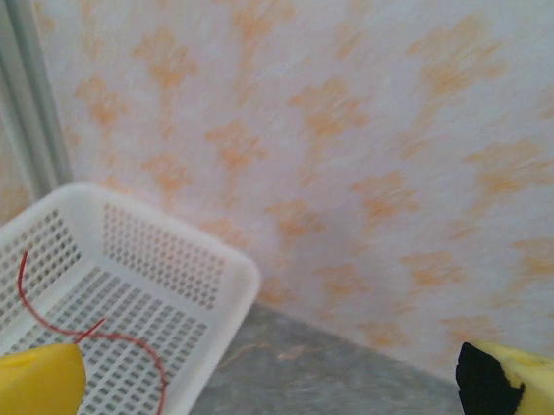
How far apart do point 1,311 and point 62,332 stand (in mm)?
65

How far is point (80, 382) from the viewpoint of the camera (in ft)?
0.301

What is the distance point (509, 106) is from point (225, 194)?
0.255m

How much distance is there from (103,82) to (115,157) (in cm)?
8.6

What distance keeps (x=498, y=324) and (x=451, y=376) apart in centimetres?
11.2

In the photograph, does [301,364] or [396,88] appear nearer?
[396,88]

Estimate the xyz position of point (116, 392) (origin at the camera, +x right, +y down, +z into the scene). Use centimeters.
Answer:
(-16.6, 19.2, 38.3)

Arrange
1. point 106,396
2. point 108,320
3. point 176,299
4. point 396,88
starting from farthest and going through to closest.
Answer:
point 176,299 > point 108,320 > point 106,396 > point 396,88

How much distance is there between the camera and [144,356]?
0.415 metres

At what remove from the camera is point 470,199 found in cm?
31.8

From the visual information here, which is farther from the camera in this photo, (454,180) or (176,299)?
(176,299)

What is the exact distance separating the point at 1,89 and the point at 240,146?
23.5 centimetres

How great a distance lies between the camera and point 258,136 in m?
0.344

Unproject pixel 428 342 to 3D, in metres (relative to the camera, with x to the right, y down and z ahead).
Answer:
(0.172, 0.154, 0.440)

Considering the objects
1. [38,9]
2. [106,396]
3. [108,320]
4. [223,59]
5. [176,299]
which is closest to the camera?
[223,59]

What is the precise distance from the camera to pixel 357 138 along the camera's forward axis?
1.039ft

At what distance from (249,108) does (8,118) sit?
25.3 cm

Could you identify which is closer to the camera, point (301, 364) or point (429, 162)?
point (429, 162)

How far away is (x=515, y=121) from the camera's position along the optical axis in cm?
27.2

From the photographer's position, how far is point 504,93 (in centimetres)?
26.3

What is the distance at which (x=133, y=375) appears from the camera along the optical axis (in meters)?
0.398

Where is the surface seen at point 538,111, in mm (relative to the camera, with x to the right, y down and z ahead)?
(173, -64, 264)

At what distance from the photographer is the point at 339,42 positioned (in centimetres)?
27.5
